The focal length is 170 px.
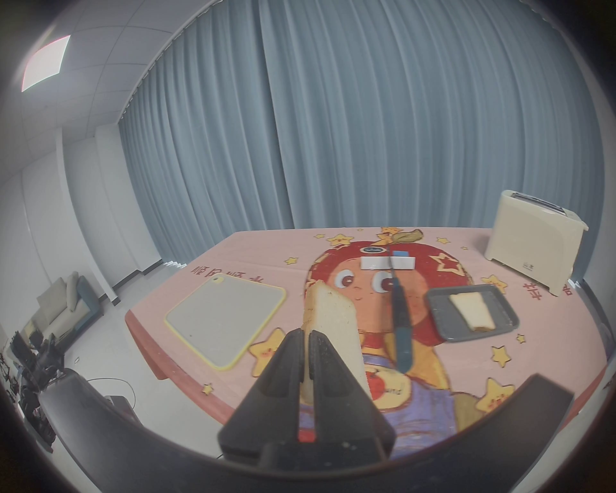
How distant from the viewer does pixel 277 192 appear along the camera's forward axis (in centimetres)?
113.8

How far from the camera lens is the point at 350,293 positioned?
0.308m

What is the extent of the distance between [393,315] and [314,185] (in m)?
1.000

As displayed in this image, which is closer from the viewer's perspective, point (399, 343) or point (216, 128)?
point (399, 343)

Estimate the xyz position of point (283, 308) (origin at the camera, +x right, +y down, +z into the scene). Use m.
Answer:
(-0.045, 0.116, 0.302)

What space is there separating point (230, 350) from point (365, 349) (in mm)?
206

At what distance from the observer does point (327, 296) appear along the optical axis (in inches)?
4.57

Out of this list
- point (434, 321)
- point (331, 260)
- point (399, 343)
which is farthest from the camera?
point (331, 260)

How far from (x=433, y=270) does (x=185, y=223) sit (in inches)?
91.47

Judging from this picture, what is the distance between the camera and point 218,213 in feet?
4.940

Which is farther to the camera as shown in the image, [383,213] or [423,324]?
[383,213]

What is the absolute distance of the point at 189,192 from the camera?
1502mm

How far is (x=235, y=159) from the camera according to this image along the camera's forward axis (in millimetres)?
1158

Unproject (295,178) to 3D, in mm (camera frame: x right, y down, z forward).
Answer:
(-79, -452, 1057)

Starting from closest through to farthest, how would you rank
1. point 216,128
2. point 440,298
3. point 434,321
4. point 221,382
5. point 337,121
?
1. point 221,382
2. point 434,321
3. point 440,298
4. point 337,121
5. point 216,128

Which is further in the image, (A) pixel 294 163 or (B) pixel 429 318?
(A) pixel 294 163

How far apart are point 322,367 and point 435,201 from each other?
1148 millimetres

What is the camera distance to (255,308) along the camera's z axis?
12.09 inches

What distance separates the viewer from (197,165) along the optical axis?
51.29 inches

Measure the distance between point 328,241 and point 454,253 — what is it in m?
0.358

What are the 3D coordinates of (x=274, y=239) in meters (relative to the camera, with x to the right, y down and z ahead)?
(-0.125, -0.027, 0.614)

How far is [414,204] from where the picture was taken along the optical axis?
2.918 ft

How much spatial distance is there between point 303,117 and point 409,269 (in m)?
1.028
